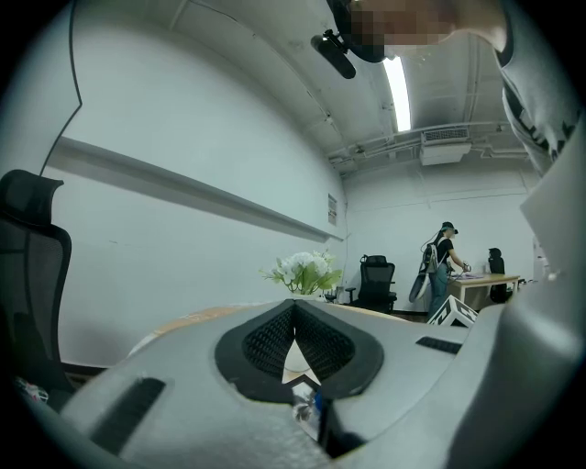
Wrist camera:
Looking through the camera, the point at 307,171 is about 2.003 m away.
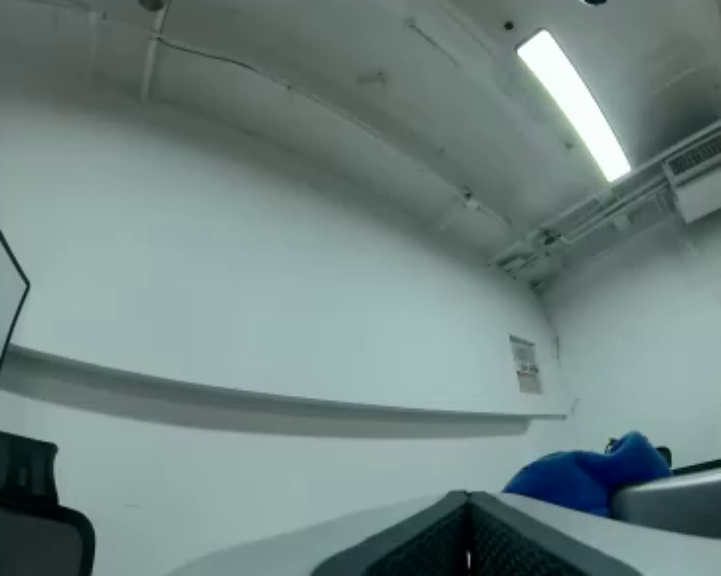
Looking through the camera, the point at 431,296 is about 2.193 m away.
